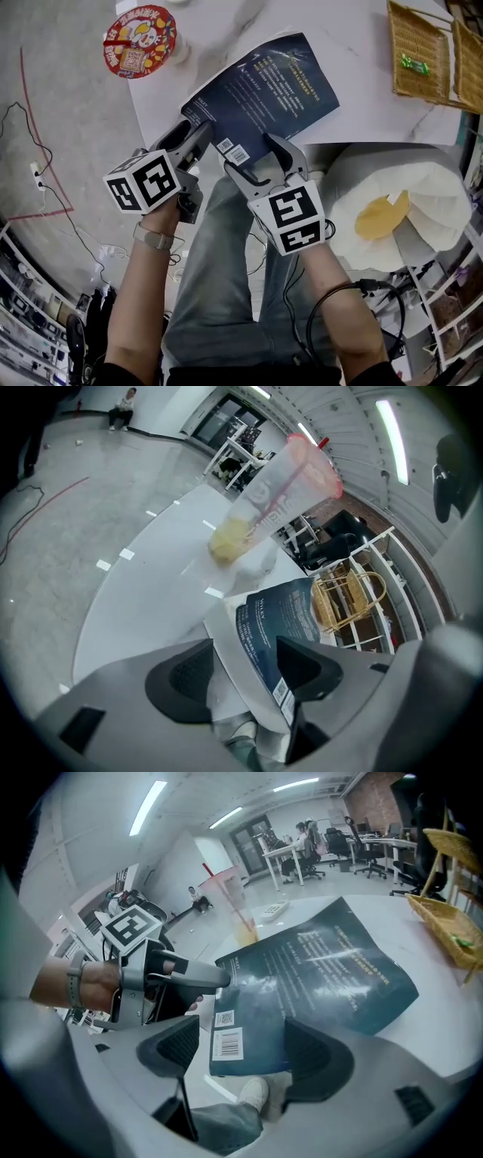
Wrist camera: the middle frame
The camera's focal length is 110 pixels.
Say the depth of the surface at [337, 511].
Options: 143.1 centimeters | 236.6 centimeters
236.6 centimeters
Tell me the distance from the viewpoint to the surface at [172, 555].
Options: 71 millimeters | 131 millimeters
131 millimeters
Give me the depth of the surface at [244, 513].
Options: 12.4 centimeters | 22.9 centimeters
12.4 centimeters
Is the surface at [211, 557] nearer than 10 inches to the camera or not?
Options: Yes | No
Yes
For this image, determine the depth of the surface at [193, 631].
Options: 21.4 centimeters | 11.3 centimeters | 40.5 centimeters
11.3 centimeters
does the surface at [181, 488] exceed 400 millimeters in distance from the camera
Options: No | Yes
Yes
